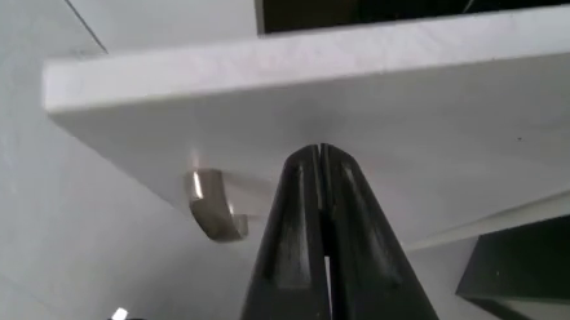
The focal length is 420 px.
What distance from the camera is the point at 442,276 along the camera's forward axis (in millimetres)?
867

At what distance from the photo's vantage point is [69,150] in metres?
0.882

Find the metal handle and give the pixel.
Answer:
(212,203)

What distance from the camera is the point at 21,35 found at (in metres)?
0.902

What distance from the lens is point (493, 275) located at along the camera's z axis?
71.7 centimetres

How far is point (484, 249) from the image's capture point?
0.814 m

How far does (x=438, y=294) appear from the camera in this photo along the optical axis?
2.820 feet

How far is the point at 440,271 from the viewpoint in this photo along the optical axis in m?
0.869
